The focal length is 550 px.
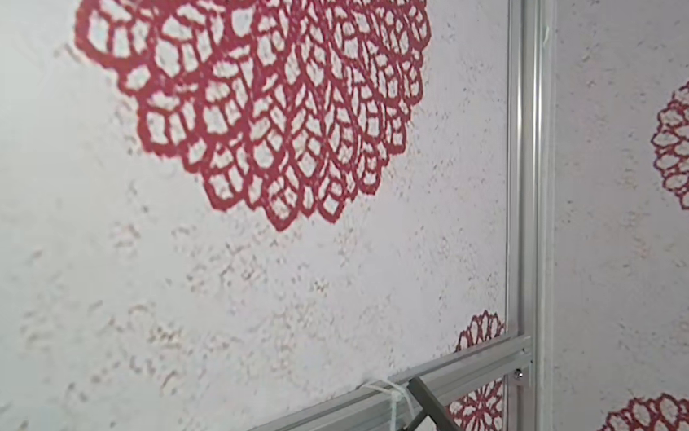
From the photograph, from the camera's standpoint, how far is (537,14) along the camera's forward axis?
66.0cm

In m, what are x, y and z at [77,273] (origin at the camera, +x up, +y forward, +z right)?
(-0.027, 0.264, -0.133)

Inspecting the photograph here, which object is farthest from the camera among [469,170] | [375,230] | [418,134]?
[469,170]

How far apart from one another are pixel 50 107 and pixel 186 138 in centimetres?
7.4

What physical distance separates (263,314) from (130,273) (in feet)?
0.315

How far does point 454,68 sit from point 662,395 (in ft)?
1.356

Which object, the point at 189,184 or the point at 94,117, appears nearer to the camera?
the point at 94,117

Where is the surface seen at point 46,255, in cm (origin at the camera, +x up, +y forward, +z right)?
(-1.8, 25.3, -14.3)

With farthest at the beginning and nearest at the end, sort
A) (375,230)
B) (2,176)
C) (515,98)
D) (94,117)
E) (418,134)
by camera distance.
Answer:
(515,98) > (418,134) > (375,230) > (94,117) > (2,176)

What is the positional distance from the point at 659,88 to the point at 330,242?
18.27 inches

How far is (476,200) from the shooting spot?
60.4 cm

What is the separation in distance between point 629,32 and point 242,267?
56.1cm

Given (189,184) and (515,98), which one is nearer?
(189,184)

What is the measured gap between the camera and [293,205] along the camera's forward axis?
37.3cm

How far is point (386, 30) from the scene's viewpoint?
0.457 metres

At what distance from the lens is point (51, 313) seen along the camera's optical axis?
10.06 inches

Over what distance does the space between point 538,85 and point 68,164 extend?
1.852ft

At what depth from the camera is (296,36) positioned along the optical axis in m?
0.374

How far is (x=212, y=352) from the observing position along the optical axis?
32.1 centimetres

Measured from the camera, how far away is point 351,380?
16.81 inches

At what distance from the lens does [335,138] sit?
0.408 meters

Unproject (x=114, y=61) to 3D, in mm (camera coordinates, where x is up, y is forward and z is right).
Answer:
(74, 275, -120)
